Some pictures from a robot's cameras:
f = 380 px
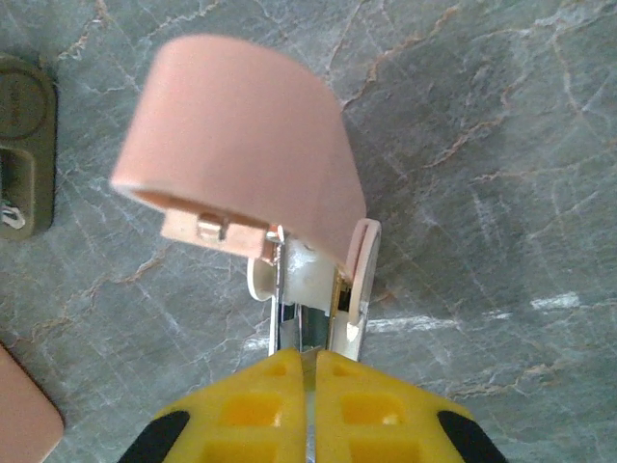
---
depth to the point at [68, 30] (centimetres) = 11
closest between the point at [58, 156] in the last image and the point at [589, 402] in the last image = point at [589, 402] in the last image
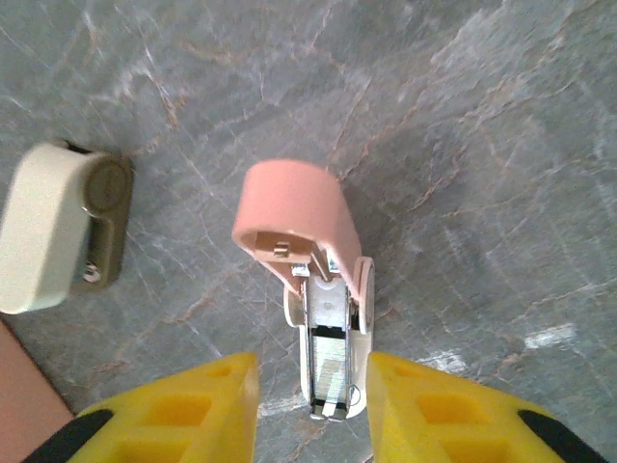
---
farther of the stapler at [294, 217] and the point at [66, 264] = point at [66, 264]
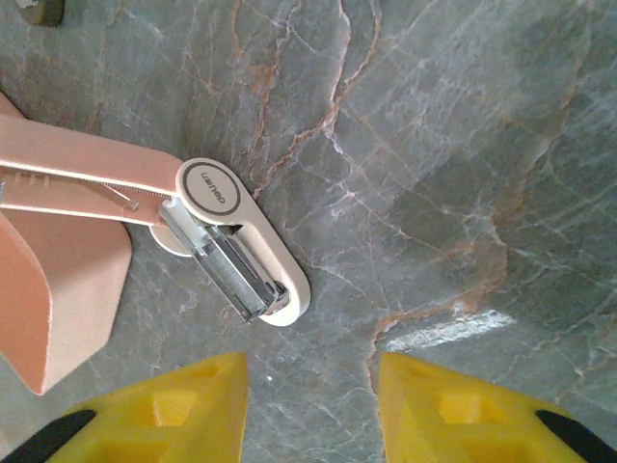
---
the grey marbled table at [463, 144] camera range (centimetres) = 9
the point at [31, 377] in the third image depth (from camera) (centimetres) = 22
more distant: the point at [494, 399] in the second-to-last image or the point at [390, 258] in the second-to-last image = point at [390, 258] in the second-to-last image
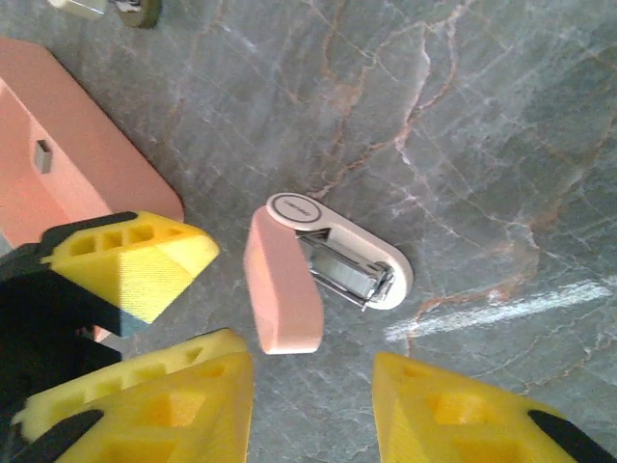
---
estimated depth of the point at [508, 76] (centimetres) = 11
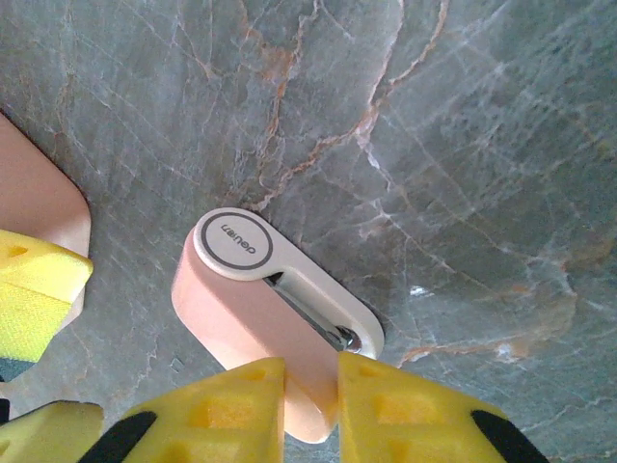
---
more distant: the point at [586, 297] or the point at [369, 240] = point at [369, 240]
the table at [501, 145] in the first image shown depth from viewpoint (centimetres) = 9
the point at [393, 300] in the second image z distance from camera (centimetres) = 14
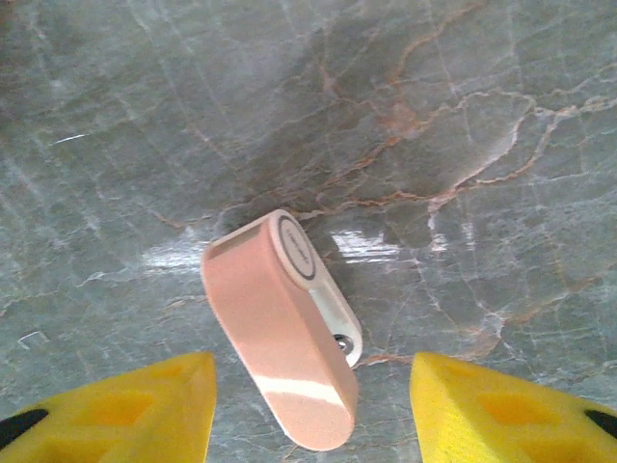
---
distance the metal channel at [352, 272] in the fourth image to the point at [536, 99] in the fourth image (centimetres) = 8
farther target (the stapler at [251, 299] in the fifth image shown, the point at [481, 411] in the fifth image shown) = stapler at [251, 299] in the fifth image shown
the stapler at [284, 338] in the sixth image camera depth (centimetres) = 10
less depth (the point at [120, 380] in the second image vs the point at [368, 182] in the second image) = point at [368, 182] in the second image
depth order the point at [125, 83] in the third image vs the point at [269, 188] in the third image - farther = point at [125, 83] in the third image
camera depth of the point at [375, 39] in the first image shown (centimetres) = 9
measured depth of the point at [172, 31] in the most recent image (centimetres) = 11
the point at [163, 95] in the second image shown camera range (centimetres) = 15
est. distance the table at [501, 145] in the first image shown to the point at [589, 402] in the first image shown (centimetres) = 7
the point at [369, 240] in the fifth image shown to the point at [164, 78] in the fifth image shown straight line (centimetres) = 8
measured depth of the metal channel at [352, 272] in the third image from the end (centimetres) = 15
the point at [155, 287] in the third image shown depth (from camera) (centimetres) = 20
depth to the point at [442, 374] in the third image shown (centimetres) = 8
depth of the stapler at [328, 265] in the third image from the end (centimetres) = 15
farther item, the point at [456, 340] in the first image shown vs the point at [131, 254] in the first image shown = point at [131, 254] in the first image shown
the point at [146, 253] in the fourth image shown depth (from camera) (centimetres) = 16
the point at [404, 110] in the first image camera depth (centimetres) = 9
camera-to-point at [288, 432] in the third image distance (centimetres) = 18
